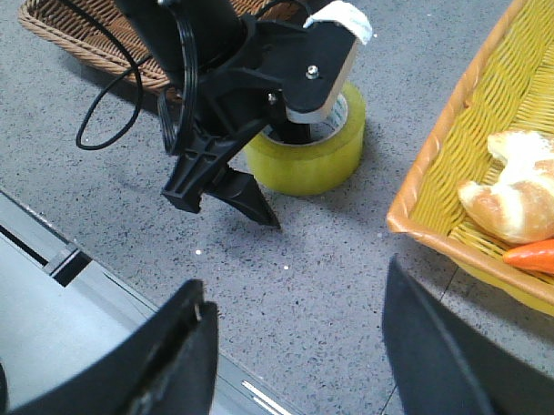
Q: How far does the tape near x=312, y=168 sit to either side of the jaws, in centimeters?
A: right by 1.5 centimeters
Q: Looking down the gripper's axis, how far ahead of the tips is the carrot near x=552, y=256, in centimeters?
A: roughly 16.7 centimeters
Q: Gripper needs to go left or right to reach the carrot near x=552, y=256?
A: right
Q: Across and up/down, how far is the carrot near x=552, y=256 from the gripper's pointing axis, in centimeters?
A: right by 17.0 centimeters; down by 7.7 centimeters
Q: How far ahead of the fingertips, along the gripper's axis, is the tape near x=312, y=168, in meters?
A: roughly 0.246 meters
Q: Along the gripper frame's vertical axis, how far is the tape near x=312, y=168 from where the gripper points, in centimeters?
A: down by 4.3 centimeters
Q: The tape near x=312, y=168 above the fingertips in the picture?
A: yes
